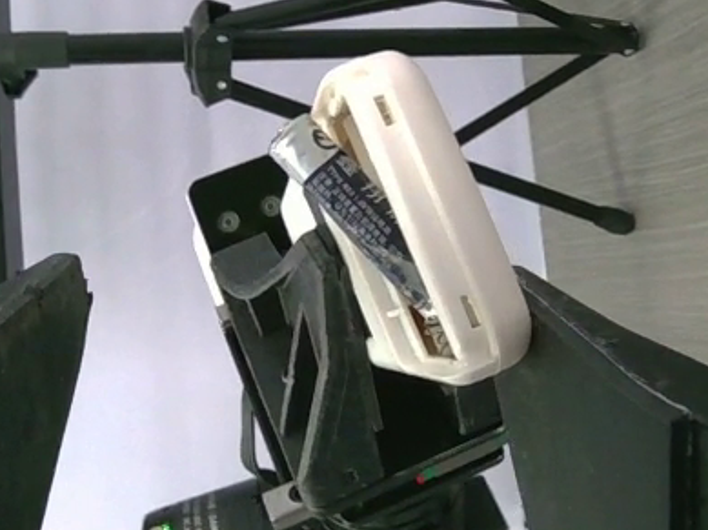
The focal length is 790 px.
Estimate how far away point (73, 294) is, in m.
0.149
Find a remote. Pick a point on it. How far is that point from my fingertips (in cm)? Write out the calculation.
Where the fingertips would meet: at (285, 284), depth: about 14.9 cm
Remote: at (434, 234), depth: about 11.5 cm
Forward = object depth - fingertip depth = 11.5 - 14.9 = -3.4 cm
Right of the fingertips: about 2.2 cm
Down from the fingertips: about -1.1 cm
Distance = sqrt(forward^2 + right^2 + down^2) = sqrt((-3.4)^2 + 2.2^2 + (-1.1)^2) = 4.2 cm
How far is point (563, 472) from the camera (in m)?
0.112
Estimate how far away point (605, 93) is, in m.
0.590
